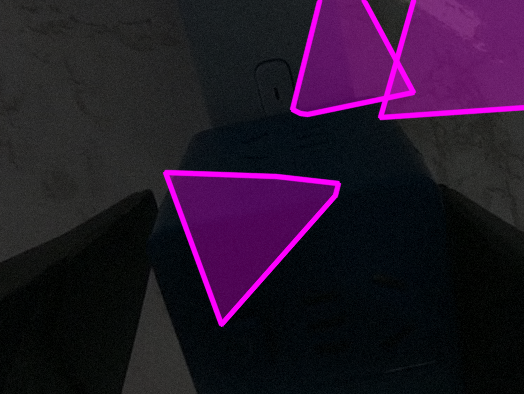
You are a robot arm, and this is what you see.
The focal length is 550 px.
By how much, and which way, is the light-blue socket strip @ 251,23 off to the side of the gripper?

Probably 0.011 metres left.

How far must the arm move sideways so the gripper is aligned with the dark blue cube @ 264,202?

Just about 0.005 metres left.

